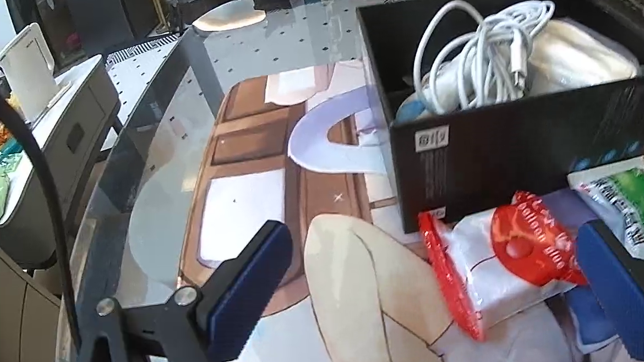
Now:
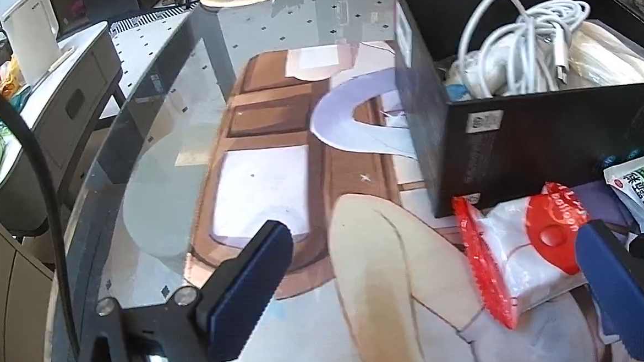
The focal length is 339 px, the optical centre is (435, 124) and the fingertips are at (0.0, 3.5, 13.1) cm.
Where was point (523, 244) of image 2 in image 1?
[487, 258]
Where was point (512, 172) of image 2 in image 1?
[478, 183]
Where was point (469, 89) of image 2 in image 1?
[426, 105]
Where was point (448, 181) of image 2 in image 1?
[409, 198]
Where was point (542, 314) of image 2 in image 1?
[515, 326]
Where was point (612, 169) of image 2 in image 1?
[580, 175]
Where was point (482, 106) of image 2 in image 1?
[427, 124]
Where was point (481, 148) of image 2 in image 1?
[436, 164]
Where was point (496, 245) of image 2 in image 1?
[460, 259]
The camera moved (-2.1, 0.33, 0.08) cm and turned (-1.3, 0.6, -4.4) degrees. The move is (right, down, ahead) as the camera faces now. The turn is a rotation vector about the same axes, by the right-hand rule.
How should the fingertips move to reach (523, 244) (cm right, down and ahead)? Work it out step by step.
In image 1: (487, 258)
Lens distortion: too large to triangulate
Depth by eye: about 13.2 cm
Right of the camera: about 3.7 cm
Down from the camera: about 5.0 cm
Offset = (right, down, depth) - fingertips = (3.7, 5.0, 13.2) - (0.0, 3.5, 13.1) = (3.7, 1.5, 0.1) cm
Between the fingers? maybe
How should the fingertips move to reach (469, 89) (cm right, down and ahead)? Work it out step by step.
In image 1: (426, 105)
Lens distortion: small
Corrected for the turn = (426, 105) rotated by (1.3, -0.6, 4.4) degrees = (424, 97)
Parallax in x = 424 - 469 = -45 px
Pixels from centre = 424 - 435 = -11 px
Depth = (focal length * move right - pixels from centre * move ahead) / parallax = (339 * (-2.1) - (-11) * 0.08) / (-45) = (-711.9 - (-0.88)) / (-45) = -711.02 / (-45) = 15.8 cm
Right of the camera = (x - centre x) * depth / focal length = (469 - 435) * 15.8 / 339 = 1.6 cm
Down from the camera = (y - centre y) * depth / focal length = (89 - 124) * 15.8 / 339 = -1.6 cm
Offset = (right, down, depth) - fingertips = (1.6, -1.6, 15.8) - (0.0, 3.5, 13.1) = (1.6, -5.1, 2.7) cm
Between the fingers? no
